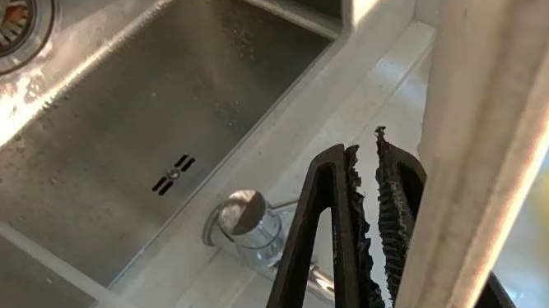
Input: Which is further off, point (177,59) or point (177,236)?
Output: point (177,59)
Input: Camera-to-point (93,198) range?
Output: roughly 20.4 inches
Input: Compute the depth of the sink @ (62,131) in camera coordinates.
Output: roughly 22.0 inches
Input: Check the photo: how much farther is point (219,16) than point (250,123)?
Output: roughly 3.4 inches
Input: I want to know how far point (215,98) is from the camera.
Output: roughly 22.6 inches
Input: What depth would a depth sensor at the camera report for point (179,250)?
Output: roughly 20.0 inches
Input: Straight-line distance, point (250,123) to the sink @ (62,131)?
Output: roughly 7.5 inches
